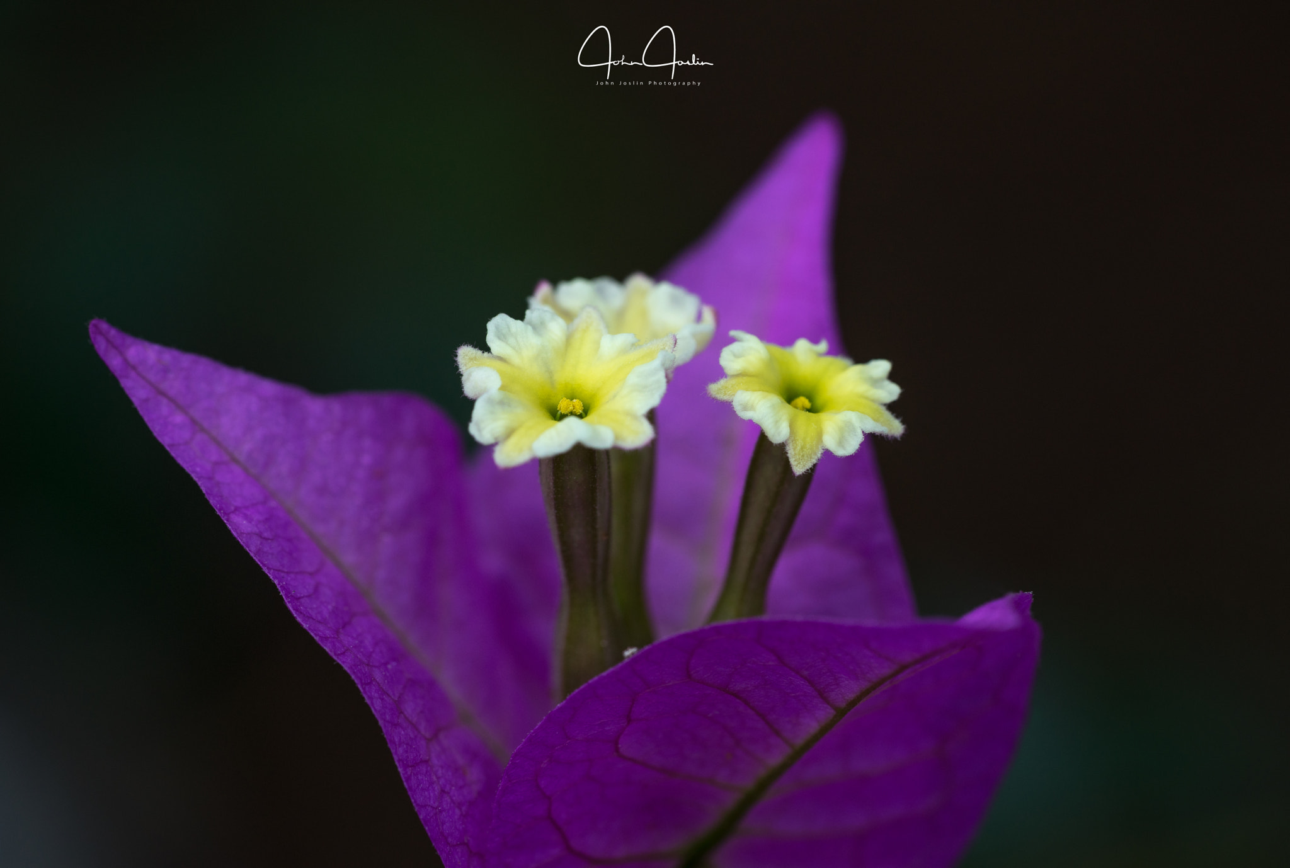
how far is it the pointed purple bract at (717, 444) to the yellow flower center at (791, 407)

1.8 cm.

